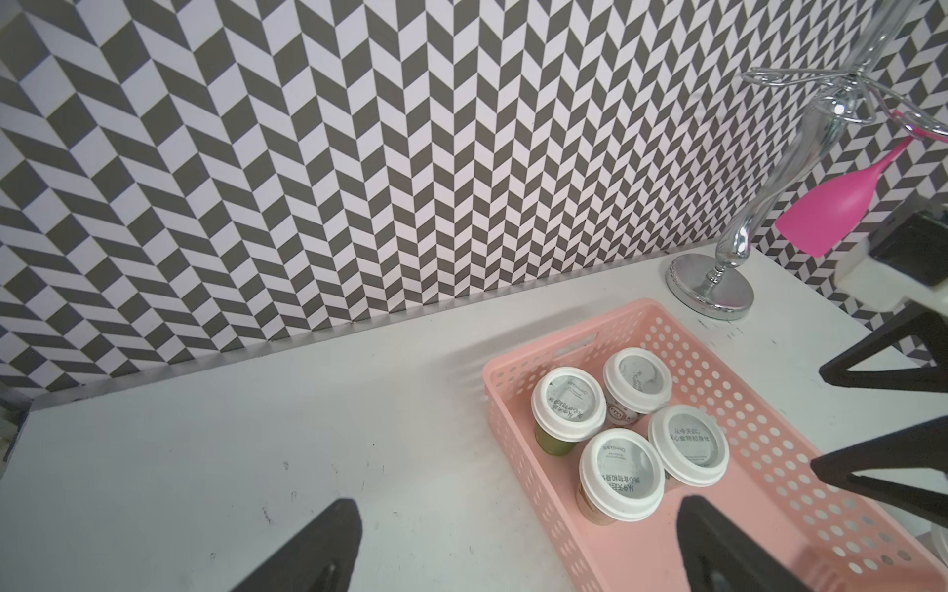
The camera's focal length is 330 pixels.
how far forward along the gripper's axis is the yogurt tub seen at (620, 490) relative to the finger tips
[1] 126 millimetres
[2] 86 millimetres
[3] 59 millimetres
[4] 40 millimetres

1

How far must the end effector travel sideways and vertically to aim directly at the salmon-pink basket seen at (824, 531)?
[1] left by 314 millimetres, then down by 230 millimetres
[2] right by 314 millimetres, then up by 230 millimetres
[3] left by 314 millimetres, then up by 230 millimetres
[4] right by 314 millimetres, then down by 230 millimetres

4

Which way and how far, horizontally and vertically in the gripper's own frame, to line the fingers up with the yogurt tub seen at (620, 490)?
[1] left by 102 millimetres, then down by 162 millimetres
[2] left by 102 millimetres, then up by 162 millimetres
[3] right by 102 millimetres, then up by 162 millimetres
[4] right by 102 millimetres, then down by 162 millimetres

4

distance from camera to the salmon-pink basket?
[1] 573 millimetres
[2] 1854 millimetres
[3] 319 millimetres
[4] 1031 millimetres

3

